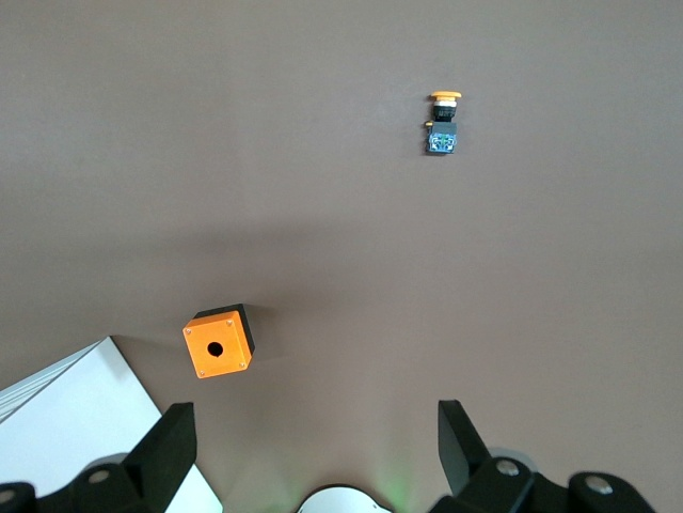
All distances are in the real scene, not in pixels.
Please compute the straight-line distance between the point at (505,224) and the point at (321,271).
10.7 inches
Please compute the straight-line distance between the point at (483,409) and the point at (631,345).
9.8 inches
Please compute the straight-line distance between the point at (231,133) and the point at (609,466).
31.7 inches
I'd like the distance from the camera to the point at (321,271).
23.8 inches
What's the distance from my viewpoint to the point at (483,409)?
26.0 inches
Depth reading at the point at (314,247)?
23.5 inches
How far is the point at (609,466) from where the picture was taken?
27.1 inches
